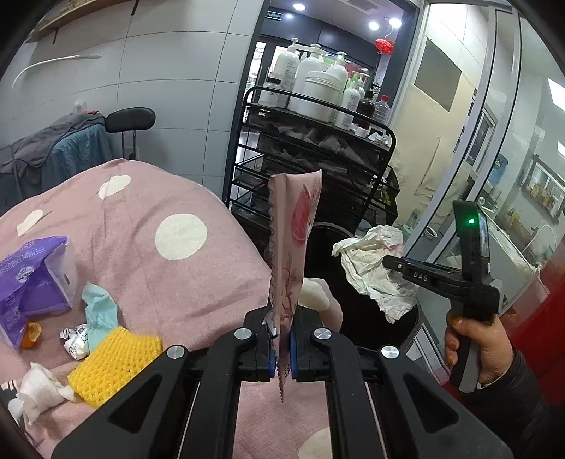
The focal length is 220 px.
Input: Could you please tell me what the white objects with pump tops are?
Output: They are pump bottles.
Input: Estimate how far the bag at (x=371, y=265) lies from the spot at pixel (x=261, y=138) in the physical scene. Give it in centimetres.
Output: about 55.6 cm
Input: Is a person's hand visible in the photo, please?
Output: Yes, a person's hand is visible on the right, holding a black device.
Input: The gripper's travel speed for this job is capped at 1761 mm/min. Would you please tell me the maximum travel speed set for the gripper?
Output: The gripper's maximum travel speed is 1761 mm/min.
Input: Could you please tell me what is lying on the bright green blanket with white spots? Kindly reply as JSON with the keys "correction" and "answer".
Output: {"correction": "The spotted fabric is pink, not bright green.", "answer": "Several crumpled items lie on it, including purple, teal, yellow and white ones."}
Input: I want the one farther from the camera, the spot at pixel (x=243, y=284) or the bag at (x=371, y=265).
Output: the bag at (x=371, y=265)
Input: In this picture, how far from the camera is the spot at pixel (x=149, y=266), in centimetres?
Output: about 21.2 cm
